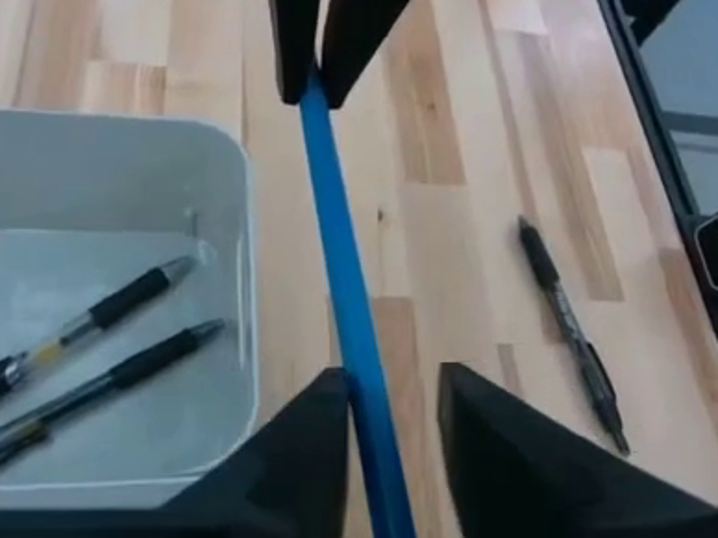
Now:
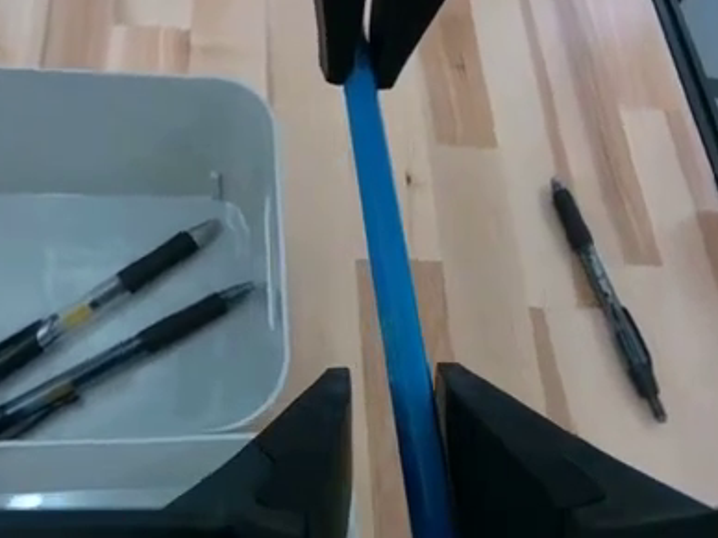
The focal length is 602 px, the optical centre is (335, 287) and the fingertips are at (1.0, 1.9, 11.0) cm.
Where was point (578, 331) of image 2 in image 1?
[545, 367]
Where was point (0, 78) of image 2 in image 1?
out of view
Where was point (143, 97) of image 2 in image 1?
[119, 138]
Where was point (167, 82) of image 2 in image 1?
[143, 124]
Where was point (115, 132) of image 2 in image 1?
[89, 170]
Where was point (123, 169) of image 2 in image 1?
[95, 205]
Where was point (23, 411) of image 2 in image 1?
out of view
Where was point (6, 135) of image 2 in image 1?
out of view
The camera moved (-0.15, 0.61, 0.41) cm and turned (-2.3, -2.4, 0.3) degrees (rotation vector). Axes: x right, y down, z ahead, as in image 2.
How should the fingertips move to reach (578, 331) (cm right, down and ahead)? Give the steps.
In image 1: (545, 367)
Lens distortion: small
Without the rotation = (545, 367) rotated by (2.3, 2.4, -0.3) degrees = (573, 342)
Parallax in y = 342 - 331 = 11 px
Pixels from centre = 342 - 287 = 55 px
Depth = (focal length × move down - pixels from centre × move ahead) / parallax = (602 × 0.61 - 55 × 0.41) / 11 = (367.22 - 22.55) / 11 = 344.67 / 11 = 31.3 cm
Right of the camera = (x - centre x) × depth / focal length = (578 - 335) × 31.3 / 602 = 12.6 cm
Down from the camera = (y - centre y) × depth / focal length = (331 - 287) × 31.3 / 602 = 2.3 cm
From the fingertips = (right, down, depth) - fingertips = (12.6, 2.3, 31.3) - (1.0, 1.9, 11.0) = (11.6, 0.4, 20.3) cm
Is that point where the fingertips would close? no
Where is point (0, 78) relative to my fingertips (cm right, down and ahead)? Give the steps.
In image 1: out of view, so can't triangulate
Depth by eye ≈ 22.7 cm
Right of the camera ≈ -12.8 cm
Down from the camera ≈ -8.0 cm
From the fingertips = (right, down, depth) - fingertips = (-12.8, -8.0, 22.7) - (1.0, 1.9, 11.0) = (-13.8, -9.9, 11.7) cm
Is that point where the fingertips would close? no
